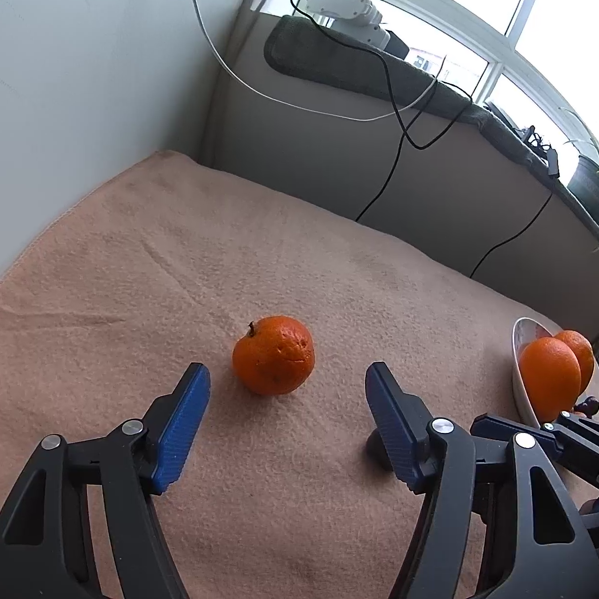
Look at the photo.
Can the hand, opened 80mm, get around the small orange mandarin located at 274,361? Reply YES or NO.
YES
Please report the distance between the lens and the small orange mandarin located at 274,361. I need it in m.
approx. 0.130m
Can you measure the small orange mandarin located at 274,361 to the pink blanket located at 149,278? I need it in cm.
approx. 9.8cm
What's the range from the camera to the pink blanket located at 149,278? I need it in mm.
approx. 171mm
